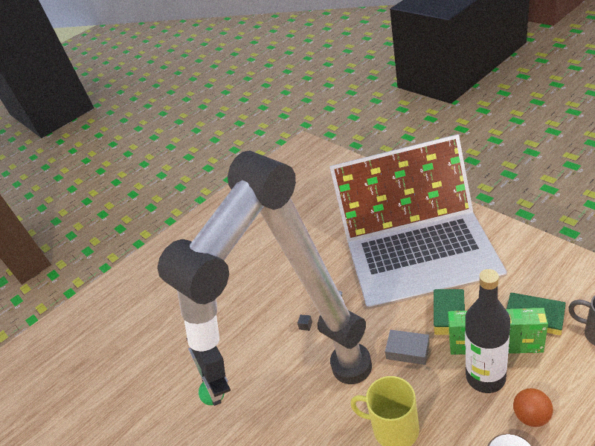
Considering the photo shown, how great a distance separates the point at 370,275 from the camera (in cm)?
135.8

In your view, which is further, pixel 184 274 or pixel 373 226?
pixel 373 226

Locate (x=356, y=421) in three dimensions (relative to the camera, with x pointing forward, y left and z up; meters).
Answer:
(1.108, -0.116, -0.389)

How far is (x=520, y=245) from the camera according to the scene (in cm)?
134.6

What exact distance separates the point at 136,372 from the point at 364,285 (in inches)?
22.23

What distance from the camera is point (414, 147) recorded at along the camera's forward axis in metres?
1.408

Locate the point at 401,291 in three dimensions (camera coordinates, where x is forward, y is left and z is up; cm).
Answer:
(130.4, -23.9, -15.8)

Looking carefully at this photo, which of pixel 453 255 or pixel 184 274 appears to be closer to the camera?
pixel 184 274

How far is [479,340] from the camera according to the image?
991mm

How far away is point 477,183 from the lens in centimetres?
248.3

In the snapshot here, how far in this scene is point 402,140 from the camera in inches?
111.30

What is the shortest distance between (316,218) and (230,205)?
82.9 centimetres

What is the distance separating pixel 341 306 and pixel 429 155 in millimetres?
562

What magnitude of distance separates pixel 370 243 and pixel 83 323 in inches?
30.03

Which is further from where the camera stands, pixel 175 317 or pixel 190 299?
pixel 175 317

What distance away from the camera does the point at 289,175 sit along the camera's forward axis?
2.532ft

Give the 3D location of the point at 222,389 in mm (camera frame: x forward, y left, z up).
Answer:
(785, 105, -231)

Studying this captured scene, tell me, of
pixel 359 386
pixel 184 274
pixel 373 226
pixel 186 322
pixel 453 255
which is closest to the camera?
pixel 184 274

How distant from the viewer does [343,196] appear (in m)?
1.430

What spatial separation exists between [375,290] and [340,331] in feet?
0.923

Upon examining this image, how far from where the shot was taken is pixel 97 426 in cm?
122.1

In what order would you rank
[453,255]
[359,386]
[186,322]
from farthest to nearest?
[453,255], [359,386], [186,322]

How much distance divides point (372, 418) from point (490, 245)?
55.4 centimetres
